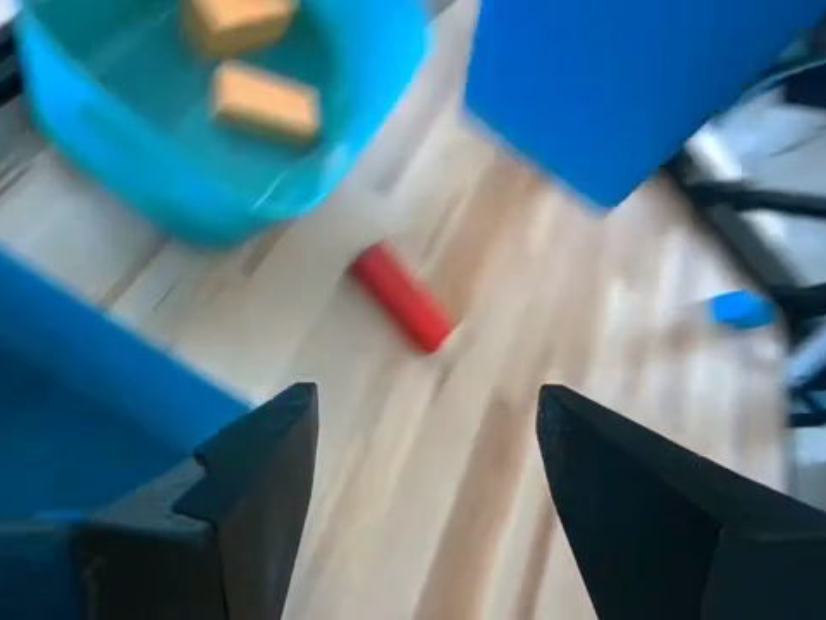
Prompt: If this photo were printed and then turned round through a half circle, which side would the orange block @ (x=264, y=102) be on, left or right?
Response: right

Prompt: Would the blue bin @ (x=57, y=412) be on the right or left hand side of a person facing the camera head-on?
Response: right

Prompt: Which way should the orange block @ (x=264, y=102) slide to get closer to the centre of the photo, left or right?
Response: right

